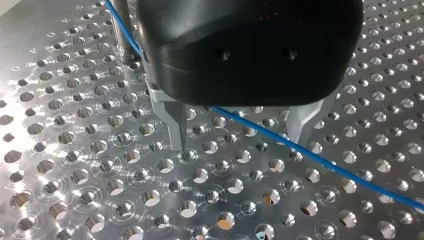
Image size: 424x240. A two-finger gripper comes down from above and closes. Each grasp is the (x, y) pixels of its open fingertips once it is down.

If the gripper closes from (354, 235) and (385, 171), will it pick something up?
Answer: No

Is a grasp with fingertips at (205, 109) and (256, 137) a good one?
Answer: No

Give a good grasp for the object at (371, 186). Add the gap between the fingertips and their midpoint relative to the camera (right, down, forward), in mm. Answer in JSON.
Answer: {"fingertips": [[250, 168], [292, 110]], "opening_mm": 54, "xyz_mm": [35, 5, 183]}

